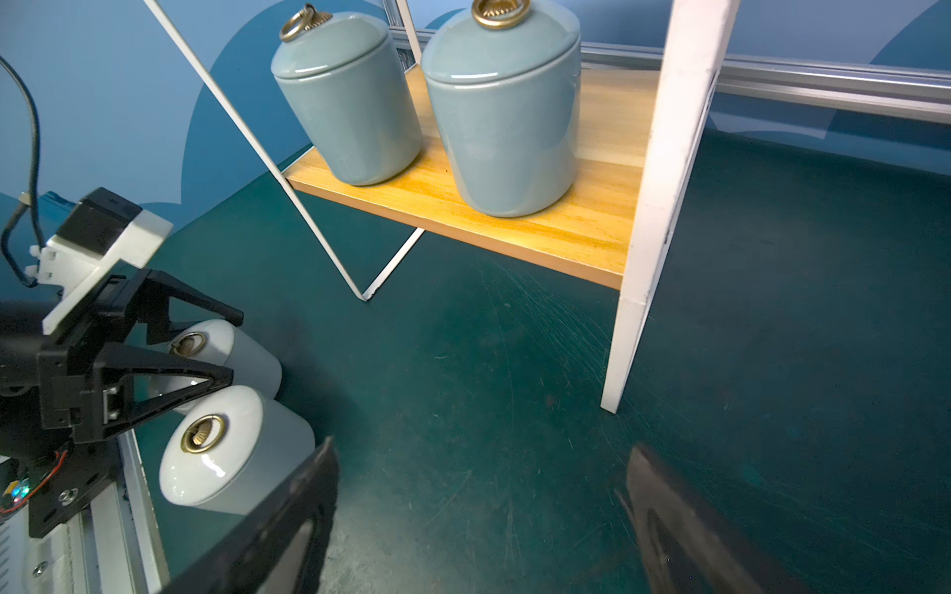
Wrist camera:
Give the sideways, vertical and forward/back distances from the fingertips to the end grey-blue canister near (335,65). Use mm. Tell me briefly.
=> 82 mm left, 105 mm up and 159 mm forward, gripper frame.
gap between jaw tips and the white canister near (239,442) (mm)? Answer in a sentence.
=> I'd put it at 226 mm.
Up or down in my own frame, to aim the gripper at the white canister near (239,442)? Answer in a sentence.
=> For pointing at the white canister near (239,442), the required vertical shift in the gripper's own frame is down.
